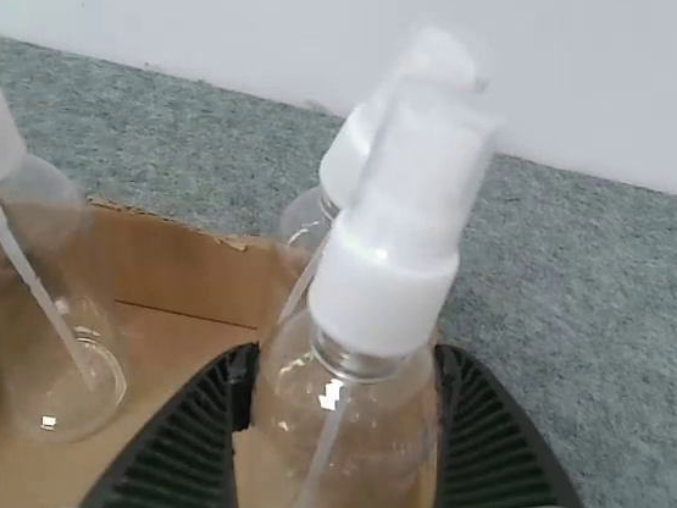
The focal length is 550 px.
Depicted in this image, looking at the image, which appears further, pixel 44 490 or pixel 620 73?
pixel 620 73

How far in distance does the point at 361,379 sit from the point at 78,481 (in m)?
0.161

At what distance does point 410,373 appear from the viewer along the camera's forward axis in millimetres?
116

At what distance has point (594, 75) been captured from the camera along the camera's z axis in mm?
355

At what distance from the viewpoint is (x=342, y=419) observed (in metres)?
0.115

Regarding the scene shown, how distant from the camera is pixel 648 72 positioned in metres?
0.345

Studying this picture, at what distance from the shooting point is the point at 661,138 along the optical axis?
14.82 inches

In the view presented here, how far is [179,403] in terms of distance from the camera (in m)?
0.104

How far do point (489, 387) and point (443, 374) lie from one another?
1.2cm

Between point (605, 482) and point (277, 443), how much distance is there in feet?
0.671

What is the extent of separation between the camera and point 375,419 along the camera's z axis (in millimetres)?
116

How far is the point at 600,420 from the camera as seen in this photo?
27.6 centimetres

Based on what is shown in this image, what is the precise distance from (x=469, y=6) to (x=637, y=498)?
0.947ft

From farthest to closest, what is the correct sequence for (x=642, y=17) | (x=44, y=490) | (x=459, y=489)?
(x=642, y=17) → (x=44, y=490) → (x=459, y=489)

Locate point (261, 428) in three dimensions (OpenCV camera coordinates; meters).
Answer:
(-0.017, 0.038, 0.122)

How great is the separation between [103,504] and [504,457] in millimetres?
62

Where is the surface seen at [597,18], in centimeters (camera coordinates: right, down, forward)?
(15.8, -14.4, 32.9)

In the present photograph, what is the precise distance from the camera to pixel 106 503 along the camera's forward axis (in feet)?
0.267

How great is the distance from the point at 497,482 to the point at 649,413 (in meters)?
0.244

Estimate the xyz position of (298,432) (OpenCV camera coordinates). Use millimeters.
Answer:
(-9, 38, 119)

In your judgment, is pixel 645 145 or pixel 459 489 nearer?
pixel 459 489

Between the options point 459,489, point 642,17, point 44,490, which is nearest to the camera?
point 459,489

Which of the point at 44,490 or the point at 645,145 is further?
the point at 645,145
